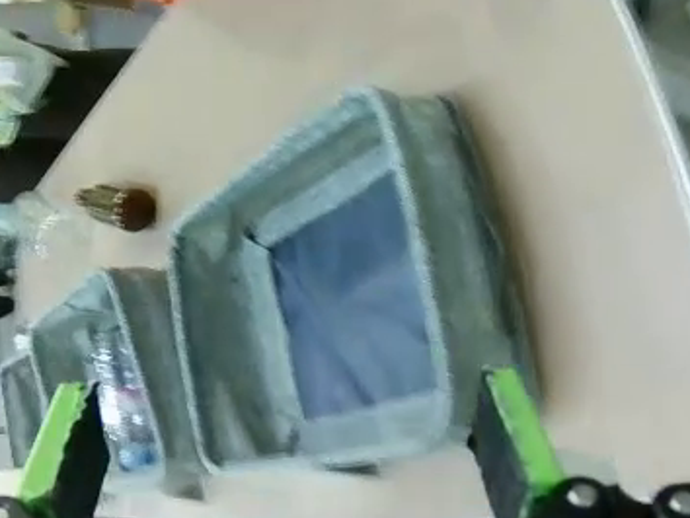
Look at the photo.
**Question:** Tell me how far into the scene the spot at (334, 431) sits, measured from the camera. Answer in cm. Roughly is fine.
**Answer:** 56 cm

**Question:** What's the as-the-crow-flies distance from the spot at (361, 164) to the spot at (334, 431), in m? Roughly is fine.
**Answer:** 0.21 m

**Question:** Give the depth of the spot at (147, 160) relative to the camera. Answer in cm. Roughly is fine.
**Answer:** 83 cm

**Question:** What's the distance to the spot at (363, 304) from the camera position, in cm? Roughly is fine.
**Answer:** 53 cm

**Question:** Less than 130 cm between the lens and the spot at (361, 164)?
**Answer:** yes

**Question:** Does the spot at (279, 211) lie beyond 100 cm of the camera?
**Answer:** no

